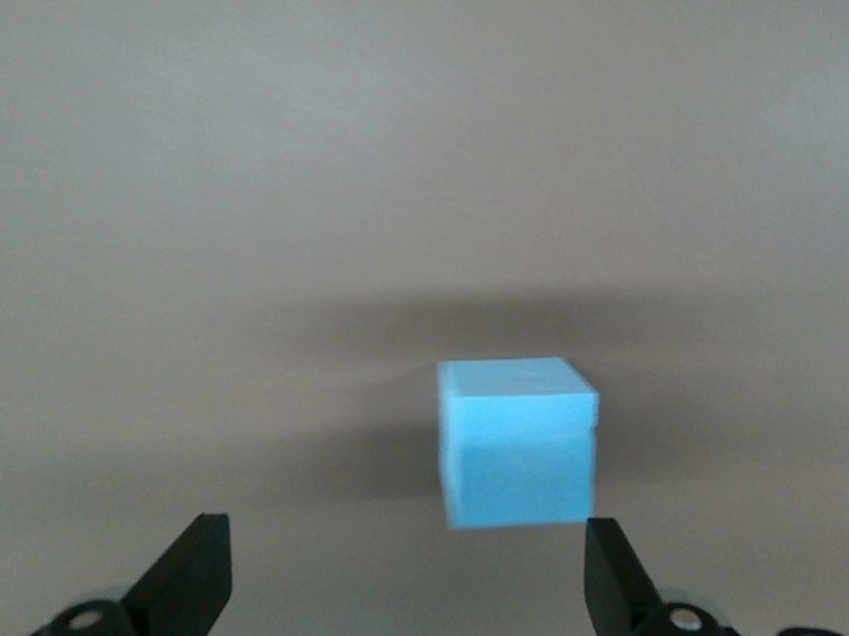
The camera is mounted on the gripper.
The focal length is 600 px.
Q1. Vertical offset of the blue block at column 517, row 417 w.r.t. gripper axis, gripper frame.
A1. 1.4 centimeters up.

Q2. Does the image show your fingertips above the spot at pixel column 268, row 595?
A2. Yes.

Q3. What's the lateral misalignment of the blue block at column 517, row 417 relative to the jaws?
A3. 3.6 centimeters to the right.

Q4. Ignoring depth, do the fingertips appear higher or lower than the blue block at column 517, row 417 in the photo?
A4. Lower.

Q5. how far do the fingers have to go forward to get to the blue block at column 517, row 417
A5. 6.0 centimeters.

